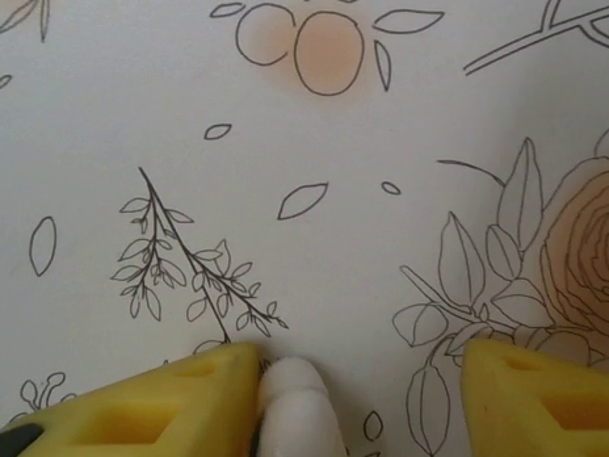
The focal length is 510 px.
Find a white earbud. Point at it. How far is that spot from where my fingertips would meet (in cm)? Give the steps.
Where the fingertips would meet: at (360, 365), depth: about 9.3 cm
White earbud: at (299, 427), depth: about 7.4 cm
Forward = object depth - fingertip depth = 7.4 - 9.3 = -1.9 cm
Right of the fingertips: about -0.9 cm
Down from the fingertips: about 0.2 cm
Straight-line distance = sqrt(forward^2 + right^2 + down^2) = sqrt((-1.9)^2 + (-0.9)^2 + 0.2^2) = 2.1 cm
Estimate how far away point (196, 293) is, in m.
0.090
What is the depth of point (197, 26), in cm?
7.8
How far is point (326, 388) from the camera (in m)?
0.095
